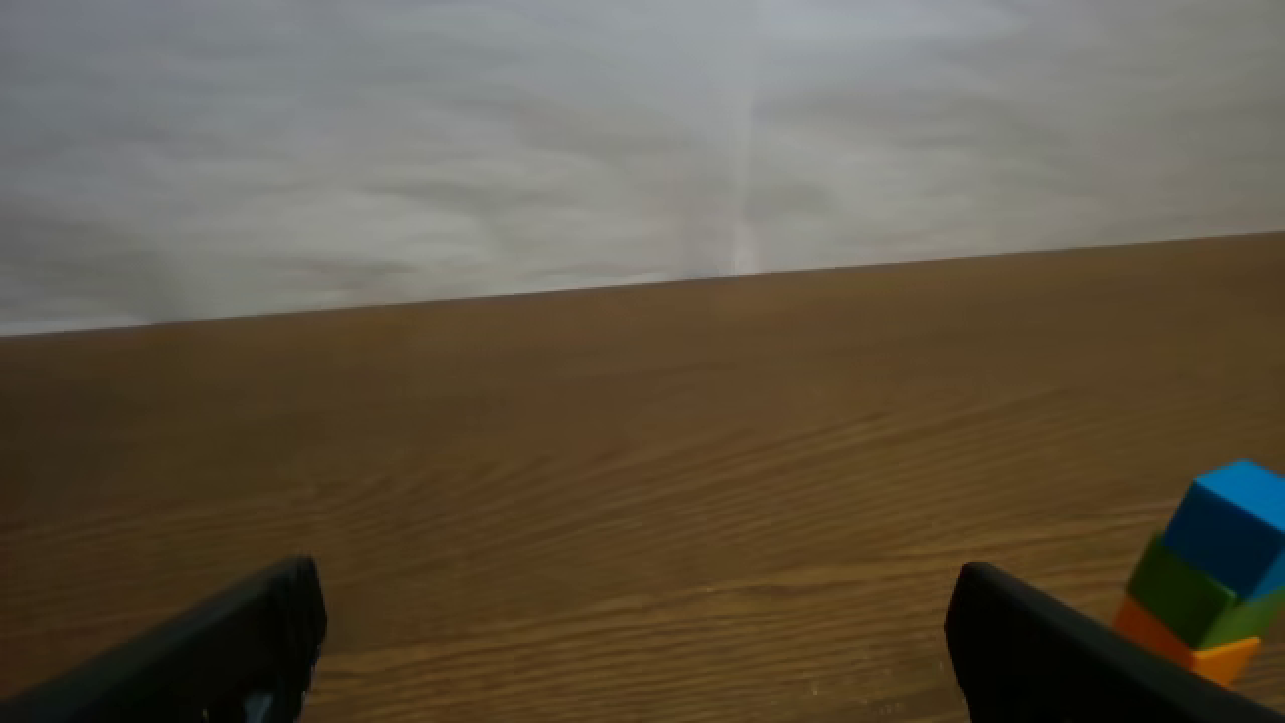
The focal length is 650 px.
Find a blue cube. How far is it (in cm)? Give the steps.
Position in the image: (1225, 535)
Edge pixels: (1210, 576), (1275, 477)
Apparent span = sqrt((1275 - 1210)^2 + (576 - 477)^2) = 118 px
True span ≈ 4.0 cm
Depth = focal length * true span / apparent span = 650 * 4.0 / 118 = 22.0 cm
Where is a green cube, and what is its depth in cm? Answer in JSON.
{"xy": [1201, 611], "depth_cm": 21.6}
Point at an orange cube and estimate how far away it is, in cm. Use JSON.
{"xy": [1219, 661], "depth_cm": 22.3}
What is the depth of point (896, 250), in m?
0.71
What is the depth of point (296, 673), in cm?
9.2
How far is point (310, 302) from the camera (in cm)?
60.6
